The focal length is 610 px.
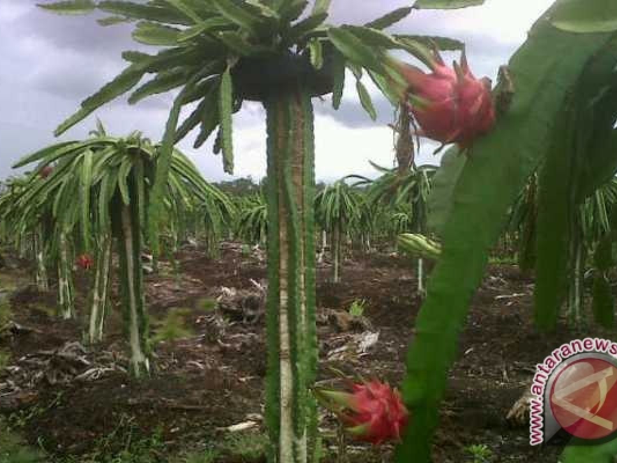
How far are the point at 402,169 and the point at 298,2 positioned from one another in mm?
1025

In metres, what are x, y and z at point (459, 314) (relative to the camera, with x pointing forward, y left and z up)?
(0.69, -0.17, -0.09)

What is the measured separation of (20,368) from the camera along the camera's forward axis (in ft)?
17.0

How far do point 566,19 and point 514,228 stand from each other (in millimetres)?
5203

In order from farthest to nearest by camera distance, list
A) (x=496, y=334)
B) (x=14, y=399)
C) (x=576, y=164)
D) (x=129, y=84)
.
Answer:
(x=496, y=334) > (x=14, y=399) > (x=129, y=84) > (x=576, y=164)

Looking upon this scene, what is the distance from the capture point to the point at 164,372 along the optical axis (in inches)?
173

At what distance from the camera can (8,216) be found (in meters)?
6.36

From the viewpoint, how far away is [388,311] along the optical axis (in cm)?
745

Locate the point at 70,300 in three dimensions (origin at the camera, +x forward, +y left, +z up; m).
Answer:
(7.21, 2.80, -0.81)

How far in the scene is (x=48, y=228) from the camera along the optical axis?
5944mm

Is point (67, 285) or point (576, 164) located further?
point (67, 285)

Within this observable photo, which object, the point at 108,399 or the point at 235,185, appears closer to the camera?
the point at 108,399

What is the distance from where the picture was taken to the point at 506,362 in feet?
15.8

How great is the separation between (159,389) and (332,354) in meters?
1.58

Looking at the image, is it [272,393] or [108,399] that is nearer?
[272,393]

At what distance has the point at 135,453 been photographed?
3.02 metres

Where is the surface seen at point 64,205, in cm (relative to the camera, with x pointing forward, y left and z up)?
(372, 148, 16)

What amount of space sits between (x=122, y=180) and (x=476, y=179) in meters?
3.19

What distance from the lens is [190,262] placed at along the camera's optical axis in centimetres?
1462

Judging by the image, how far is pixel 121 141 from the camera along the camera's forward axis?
3818 millimetres

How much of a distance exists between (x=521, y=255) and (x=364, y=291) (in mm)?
7487

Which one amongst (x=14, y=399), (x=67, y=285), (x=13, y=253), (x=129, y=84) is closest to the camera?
(x=129, y=84)

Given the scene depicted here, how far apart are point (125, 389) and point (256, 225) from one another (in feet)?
27.9
